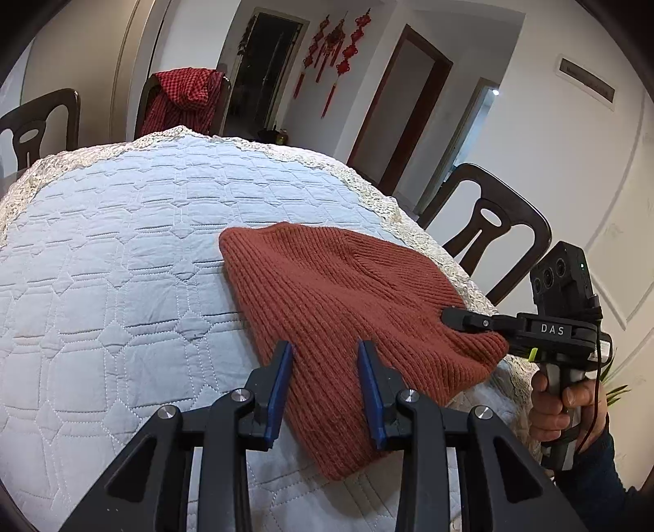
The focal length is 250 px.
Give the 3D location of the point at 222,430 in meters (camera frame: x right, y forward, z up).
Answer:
(-0.030, 0.061, -0.044)

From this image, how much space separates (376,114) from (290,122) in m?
1.11

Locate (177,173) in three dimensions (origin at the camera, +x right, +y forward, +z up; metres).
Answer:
(-0.213, 0.298, 0.157)

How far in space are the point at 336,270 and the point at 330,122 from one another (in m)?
2.49

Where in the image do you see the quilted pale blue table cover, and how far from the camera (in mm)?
(123, 254), 174 mm

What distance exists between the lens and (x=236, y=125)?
119.76 inches

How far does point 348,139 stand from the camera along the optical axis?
2.11 m

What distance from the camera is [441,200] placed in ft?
2.35

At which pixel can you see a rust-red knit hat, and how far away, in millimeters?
(339, 295), 168 millimeters

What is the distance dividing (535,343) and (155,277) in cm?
31.1

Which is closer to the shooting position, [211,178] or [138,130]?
[211,178]

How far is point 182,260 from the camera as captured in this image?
0.20m

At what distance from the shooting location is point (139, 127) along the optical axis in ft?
2.16

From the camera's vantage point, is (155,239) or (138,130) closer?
(155,239)

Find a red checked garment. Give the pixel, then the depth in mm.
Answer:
(184, 98), 609 mm

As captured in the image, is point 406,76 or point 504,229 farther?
point 406,76

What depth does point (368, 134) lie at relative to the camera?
2.46m

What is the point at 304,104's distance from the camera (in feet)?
7.99

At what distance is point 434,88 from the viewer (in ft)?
6.65

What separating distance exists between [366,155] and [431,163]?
777 millimetres
